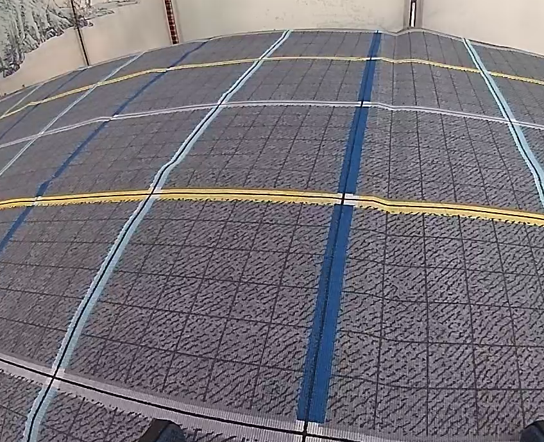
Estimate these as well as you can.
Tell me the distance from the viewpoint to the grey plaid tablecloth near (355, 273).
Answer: approximately 0.147 m
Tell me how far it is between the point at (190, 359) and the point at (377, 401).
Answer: approximately 0.066 m
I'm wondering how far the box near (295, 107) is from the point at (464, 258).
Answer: not visible
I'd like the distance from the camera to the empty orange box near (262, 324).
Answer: not found
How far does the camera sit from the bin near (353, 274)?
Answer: no bin in this image
